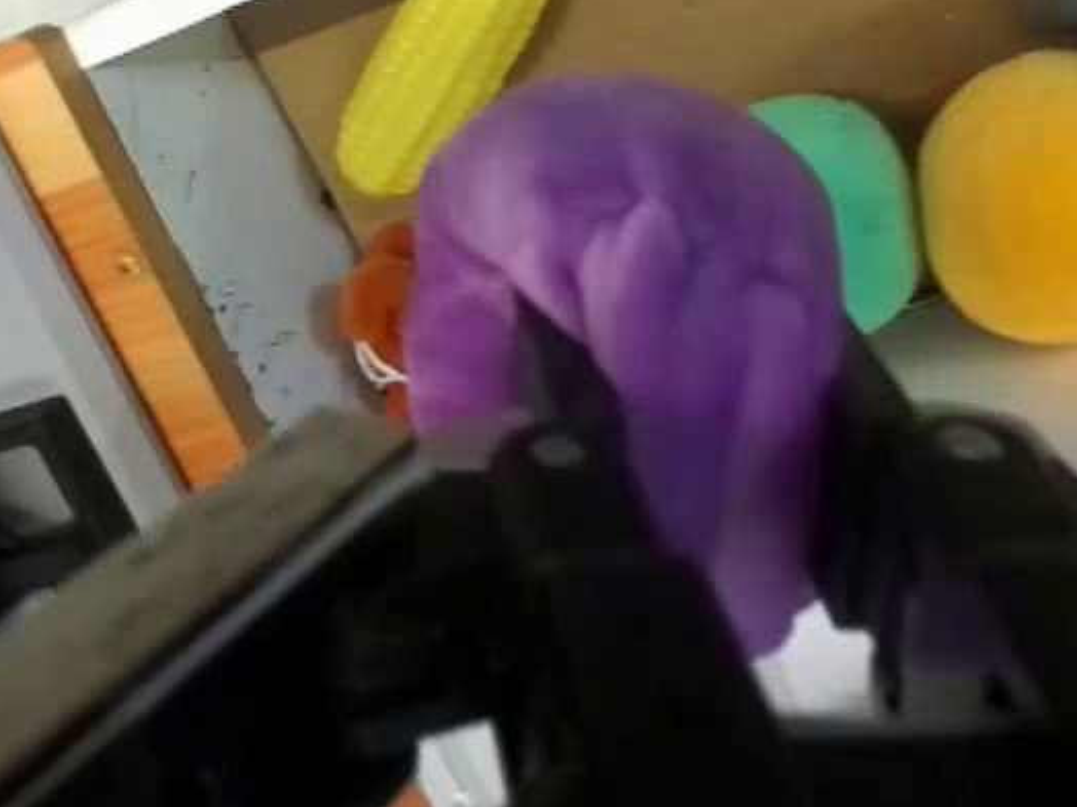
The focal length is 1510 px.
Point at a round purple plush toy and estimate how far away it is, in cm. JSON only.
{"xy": [621, 208], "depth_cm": 15.0}
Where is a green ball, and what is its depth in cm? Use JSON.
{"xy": [839, 140], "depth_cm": 39.0}
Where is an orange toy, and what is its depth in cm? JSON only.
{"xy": [375, 280], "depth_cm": 42.6}
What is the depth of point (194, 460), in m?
0.410
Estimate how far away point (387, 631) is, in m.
0.115
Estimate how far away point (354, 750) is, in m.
0.121
